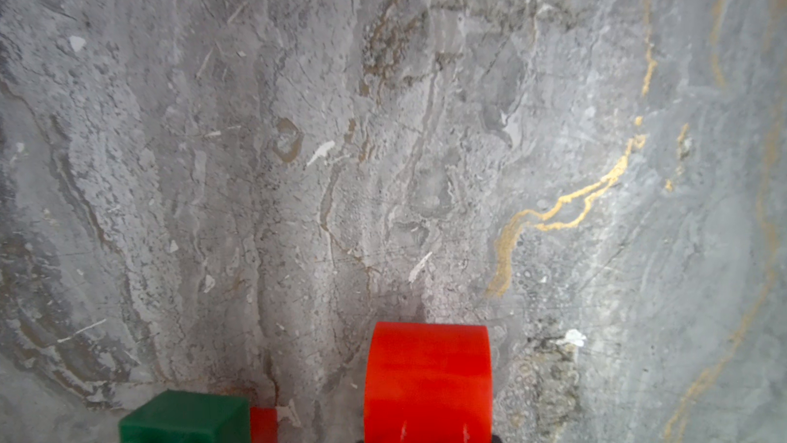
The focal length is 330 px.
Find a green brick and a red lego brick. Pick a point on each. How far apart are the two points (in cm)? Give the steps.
Green brick: at (184, 436), depth ≈ 9.0 cm
Red lego brick: at (452, 434), depth ≈ 7.9 cm
Offset in the image plane ≈ 7.4 cm
Depth offset = 9.0 − 7.9 = 1.1 cm
Total distance = √(offset in the image plane² + depth offset²) = √(7.4² + 1.1²) = 7.5 cm
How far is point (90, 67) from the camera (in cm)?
12.2
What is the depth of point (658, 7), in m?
0.109
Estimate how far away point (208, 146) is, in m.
0.124
